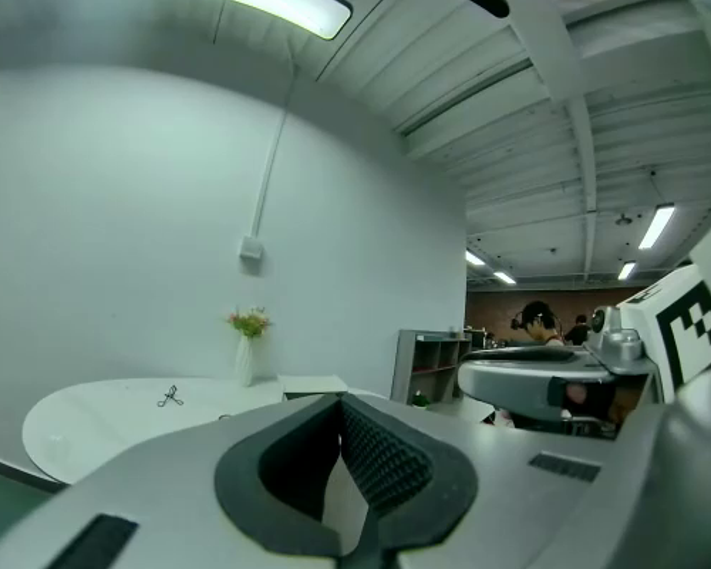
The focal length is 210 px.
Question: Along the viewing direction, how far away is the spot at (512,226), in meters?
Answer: Approximately 2.80 m.

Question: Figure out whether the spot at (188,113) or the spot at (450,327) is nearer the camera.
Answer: the spot at (188,113)

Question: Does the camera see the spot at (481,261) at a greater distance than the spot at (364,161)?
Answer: Yes

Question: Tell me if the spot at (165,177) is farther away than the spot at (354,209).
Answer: No

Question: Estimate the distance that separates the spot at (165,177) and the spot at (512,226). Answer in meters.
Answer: Straight line: 3.81 m.

